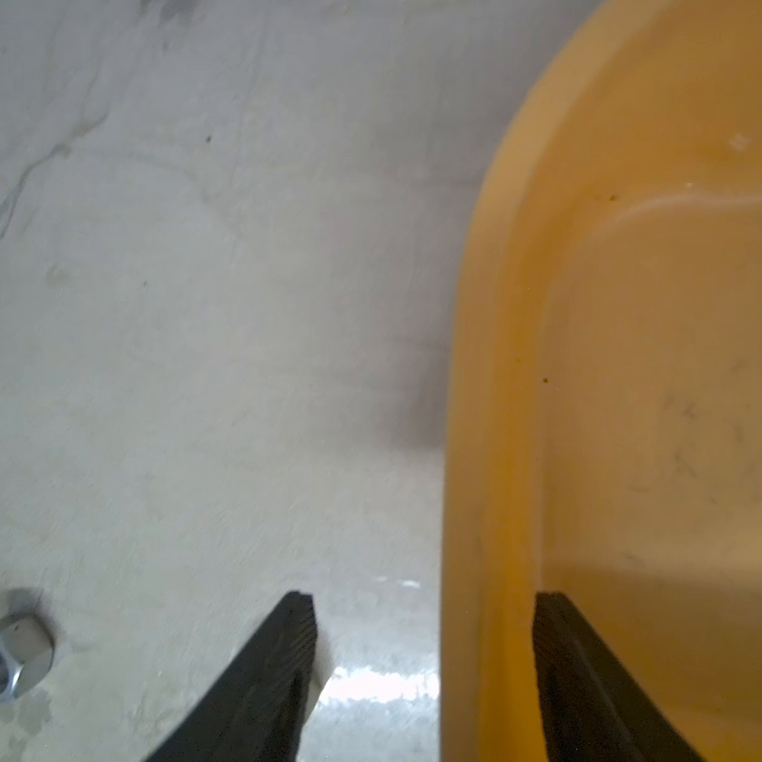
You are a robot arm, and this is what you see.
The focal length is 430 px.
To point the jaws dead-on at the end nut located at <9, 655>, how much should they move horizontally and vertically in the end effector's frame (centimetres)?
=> left 14.6 centimetres; down 6.0 centimetres
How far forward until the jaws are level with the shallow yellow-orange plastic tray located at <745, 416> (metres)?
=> 0.035 metres
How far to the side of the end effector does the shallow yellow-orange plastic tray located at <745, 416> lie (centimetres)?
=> right 8.4 centimetres
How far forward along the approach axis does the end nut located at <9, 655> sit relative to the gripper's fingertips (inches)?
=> 1.2 inches
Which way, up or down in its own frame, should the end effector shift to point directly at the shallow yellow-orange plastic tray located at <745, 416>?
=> up
